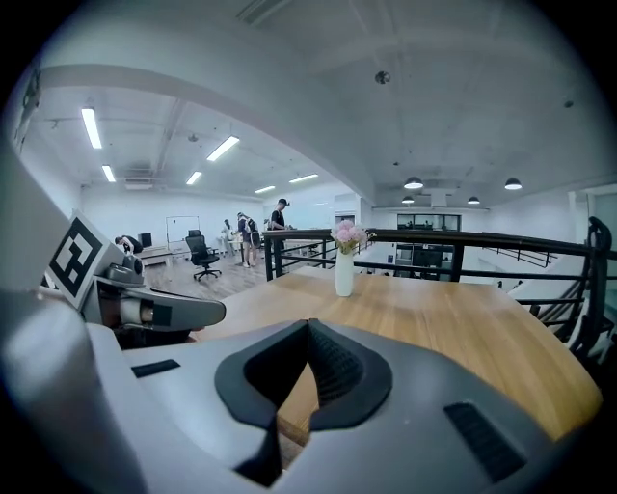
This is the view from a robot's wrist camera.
Question: How far off is the surface at (175,235) from whoever took this picture in feet?
Answer: 13.2 feet.

Question: What distance is the surface at (208,127) from the camera at in feet?
Answer: 7.3 feet.

Question: which of the surface at (212,236) and the surface at (350,176) does the camera see from farther away
Answer: The surface at (212,236).

Question: How far does the camera sit from the surface at (421,308) in feet?
Answer: 1.3 feet.

Question: From this vantage point, how far off is the surface at (270,155) in feet?
Answer: 11.9 feet.

